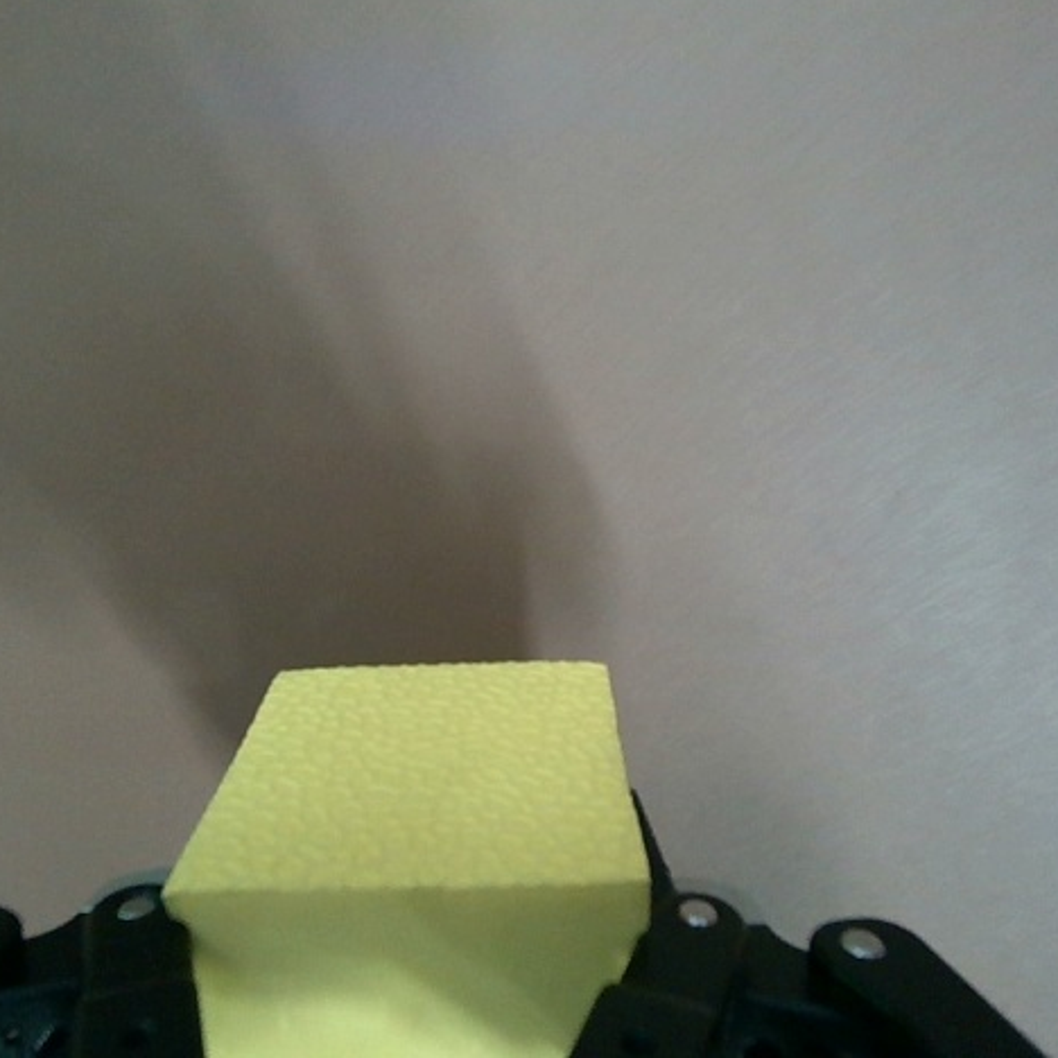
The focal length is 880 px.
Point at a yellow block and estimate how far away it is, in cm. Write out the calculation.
Position in the image: (408, 878)
Opposite edges: (179, 860), (645, 860)
Span in the image = 645 - 179 = 466 px
Real span ≈ 5.8 cm
Depth = focal length * real span / span in the image = 880 * 5.8 / 466 = 11.0 cm
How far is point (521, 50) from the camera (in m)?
0.154
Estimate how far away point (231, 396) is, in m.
0.178
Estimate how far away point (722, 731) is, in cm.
19.1
